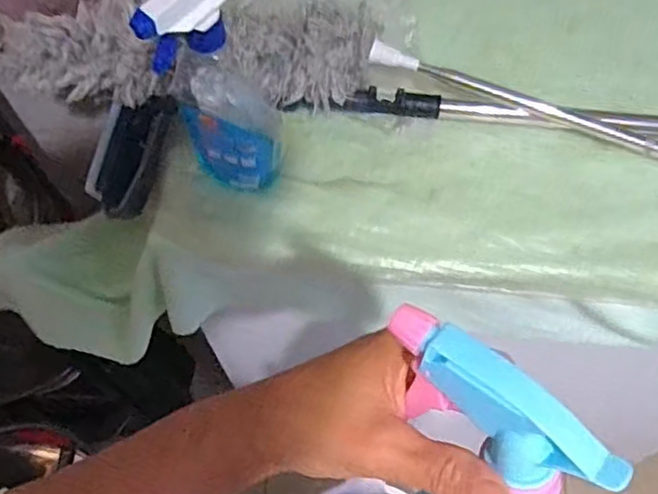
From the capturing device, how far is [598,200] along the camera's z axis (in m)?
0.639

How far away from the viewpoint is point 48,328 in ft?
2.571

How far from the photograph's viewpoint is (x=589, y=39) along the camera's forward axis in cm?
72.9

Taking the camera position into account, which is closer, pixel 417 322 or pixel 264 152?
pixel 417 322

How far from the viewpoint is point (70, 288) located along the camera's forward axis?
75.2 centimetres

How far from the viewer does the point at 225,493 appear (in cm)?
27.5

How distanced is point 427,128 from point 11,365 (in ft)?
3.079

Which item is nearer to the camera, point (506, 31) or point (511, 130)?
point (511, 130)

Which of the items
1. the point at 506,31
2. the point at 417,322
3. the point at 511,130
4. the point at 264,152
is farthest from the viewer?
the point at 506,31

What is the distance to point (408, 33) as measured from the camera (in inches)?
28.00

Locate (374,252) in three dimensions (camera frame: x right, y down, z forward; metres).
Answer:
(0.043, 0.006, 0.622)

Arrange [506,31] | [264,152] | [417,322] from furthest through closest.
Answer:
[506,31]
[264,152]
[417,322]

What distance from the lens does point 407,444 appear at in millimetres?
247

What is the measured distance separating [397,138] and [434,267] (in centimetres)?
15.4

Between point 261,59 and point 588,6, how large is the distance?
387 millimetres

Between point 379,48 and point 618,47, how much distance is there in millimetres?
271

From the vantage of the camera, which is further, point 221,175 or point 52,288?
point 52,288

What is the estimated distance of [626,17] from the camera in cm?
74.1

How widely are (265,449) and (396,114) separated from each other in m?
0.480

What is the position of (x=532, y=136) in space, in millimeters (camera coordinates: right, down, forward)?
(206, -111, 669)

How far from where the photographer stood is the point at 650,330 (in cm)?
64.2

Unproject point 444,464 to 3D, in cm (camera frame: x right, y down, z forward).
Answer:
(4.3, 8.2, 24.1)

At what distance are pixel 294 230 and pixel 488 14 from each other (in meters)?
0.349
